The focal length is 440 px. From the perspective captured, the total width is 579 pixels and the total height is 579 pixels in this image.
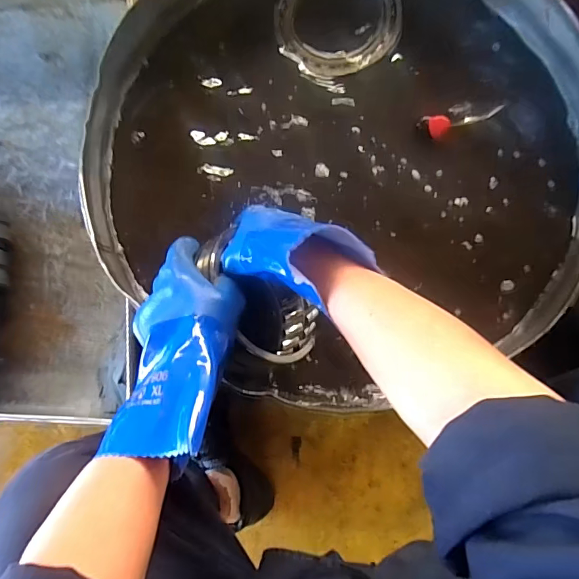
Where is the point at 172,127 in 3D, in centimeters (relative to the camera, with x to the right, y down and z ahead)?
(-14.8, -20.5, 54.3)

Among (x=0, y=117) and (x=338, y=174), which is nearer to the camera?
(x=338, y=174)

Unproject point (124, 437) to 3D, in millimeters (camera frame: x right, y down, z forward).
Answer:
(-130, 116, 346)

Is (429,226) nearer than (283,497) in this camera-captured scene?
Yes

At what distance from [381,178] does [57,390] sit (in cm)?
59.2

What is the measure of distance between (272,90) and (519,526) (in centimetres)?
51.1

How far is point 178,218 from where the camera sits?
524 millimetres

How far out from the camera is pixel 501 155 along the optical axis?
52.6cm

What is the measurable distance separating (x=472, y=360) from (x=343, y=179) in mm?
315

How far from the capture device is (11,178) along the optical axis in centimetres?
73.4

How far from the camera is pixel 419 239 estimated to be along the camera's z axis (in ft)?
1.694

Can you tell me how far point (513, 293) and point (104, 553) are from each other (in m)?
0.462

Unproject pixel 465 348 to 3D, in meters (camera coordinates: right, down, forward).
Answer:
(0.109, 0.036, 0.276)

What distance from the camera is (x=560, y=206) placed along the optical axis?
512mm

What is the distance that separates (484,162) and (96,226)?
1.509 feet

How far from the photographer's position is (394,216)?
520 mm

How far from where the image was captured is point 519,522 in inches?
7.77

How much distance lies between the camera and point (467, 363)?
10.72 inches

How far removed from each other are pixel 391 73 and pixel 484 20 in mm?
140

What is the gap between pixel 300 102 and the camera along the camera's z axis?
1.771ft
